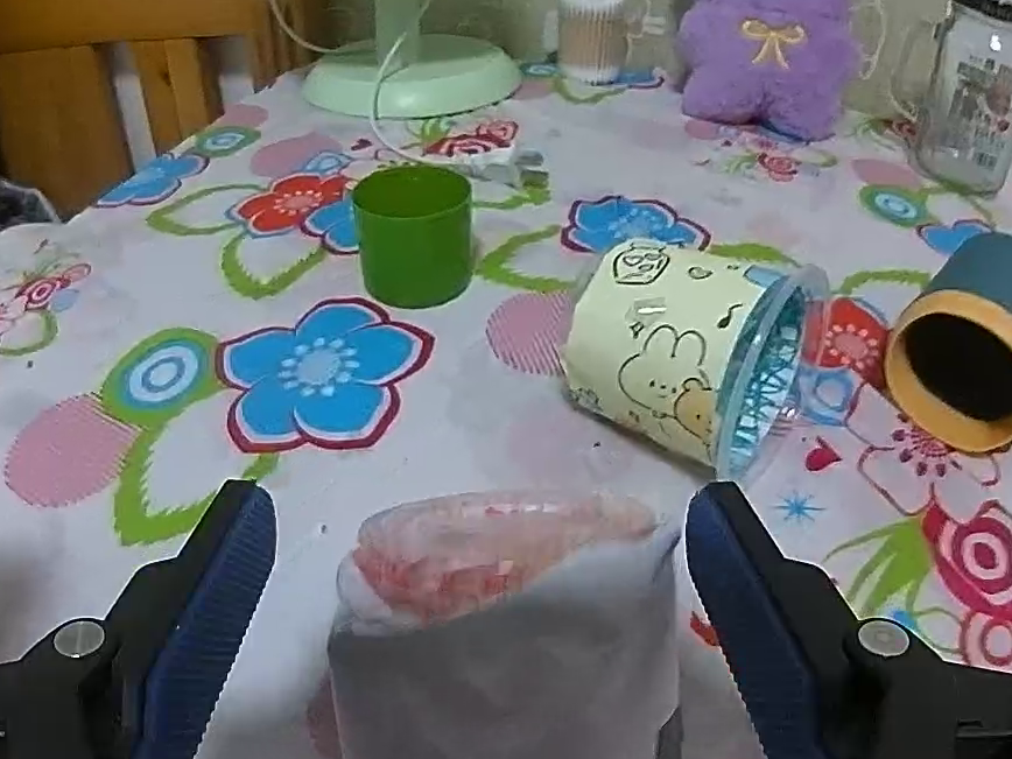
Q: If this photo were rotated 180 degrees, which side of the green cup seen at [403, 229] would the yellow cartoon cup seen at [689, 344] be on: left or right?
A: Left.
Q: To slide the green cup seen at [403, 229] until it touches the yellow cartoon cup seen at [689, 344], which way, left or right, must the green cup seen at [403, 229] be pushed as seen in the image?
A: Right.
